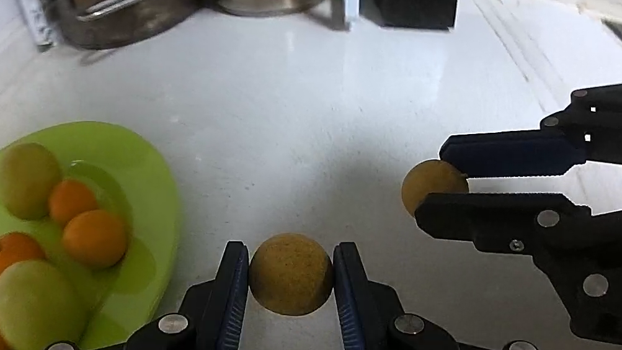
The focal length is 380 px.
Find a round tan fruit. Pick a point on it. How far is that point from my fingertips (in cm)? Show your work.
Where the fingertips would meet: at (290, 255), depth ≈ 13.1 cm
Round tan fruit: at (290, 276), depth ≈ 10.8 cm
Ahead = object depth - fingertip depth = 10.8 - 13.1 = -2.3 cm
Right of the fingertips ≈ 0.0 cm
Down from the fingertips ≈ 0.1 cm
Straight-line distance = sqrt(ahead^2 + right^2 + down^2) = sqrt((-2.3)^2 + 0.0^2 + 0.1^2) = 2.3 cm
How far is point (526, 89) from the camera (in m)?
0.302
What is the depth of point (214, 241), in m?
0.211
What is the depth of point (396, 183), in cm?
23.5
